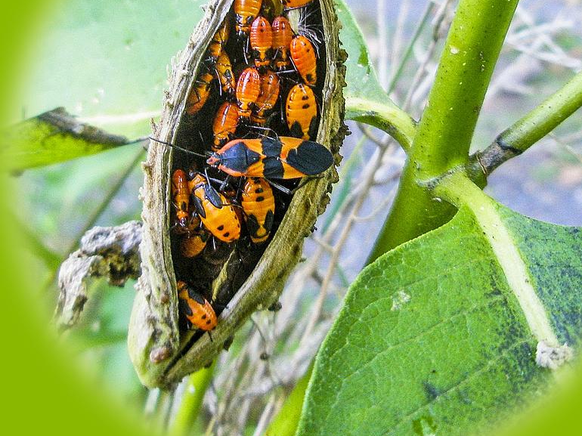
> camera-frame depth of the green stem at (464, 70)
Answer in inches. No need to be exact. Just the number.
4
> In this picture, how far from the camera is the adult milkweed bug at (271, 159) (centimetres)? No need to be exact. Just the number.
12
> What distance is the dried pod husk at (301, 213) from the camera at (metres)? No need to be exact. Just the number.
0.12
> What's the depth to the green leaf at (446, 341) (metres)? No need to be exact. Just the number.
0.11
